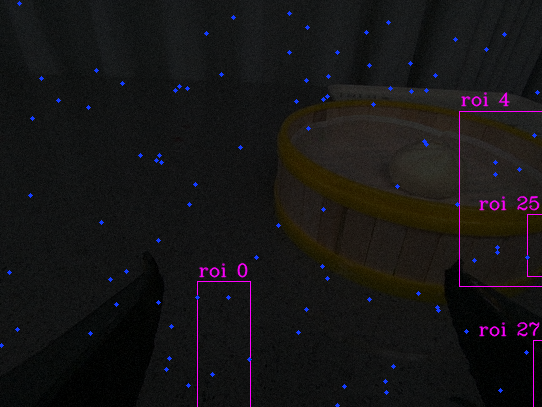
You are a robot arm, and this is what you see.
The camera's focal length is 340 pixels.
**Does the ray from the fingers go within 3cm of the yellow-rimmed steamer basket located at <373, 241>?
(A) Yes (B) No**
B

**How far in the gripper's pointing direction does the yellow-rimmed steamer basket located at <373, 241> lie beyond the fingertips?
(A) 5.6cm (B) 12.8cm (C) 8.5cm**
C

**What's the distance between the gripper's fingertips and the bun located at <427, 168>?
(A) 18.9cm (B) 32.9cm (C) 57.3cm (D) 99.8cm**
A

